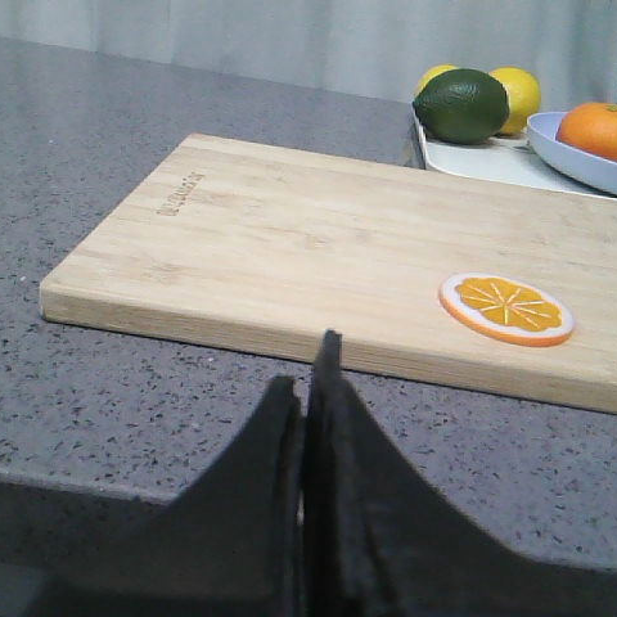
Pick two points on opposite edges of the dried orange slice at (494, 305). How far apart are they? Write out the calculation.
Actual size ≈ 5.7 cm
Edges: (441, 288), (570, 331)
Apparent size = √((570 − 441)² + (331 − 288)²) = 136 px
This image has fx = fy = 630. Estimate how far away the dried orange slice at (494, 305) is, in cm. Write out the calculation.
Distance from the camera = focal length × actual size / apparent size = 630 × 5.7 / 136 = 26.4 cm
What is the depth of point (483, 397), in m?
0.251
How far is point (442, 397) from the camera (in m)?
0.247
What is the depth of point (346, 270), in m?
0.299
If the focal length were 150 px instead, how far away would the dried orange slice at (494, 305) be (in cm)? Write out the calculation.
Distance from the camera = focal length × actual size / apparent size = 150 × 5.7 / 136 = 6.3 cm
